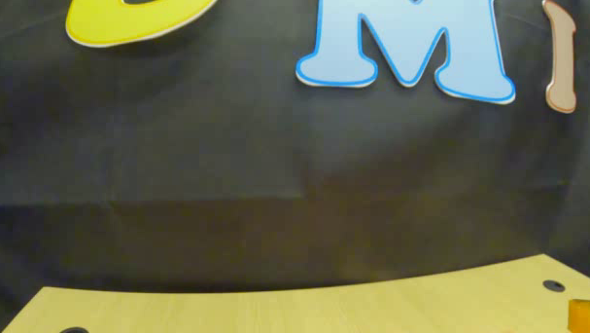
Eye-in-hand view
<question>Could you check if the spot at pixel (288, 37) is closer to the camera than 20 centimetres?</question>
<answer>No</answer>
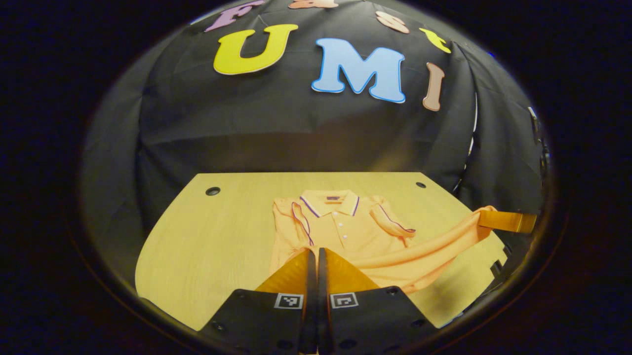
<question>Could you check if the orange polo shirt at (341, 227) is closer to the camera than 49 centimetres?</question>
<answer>Yes</answer>
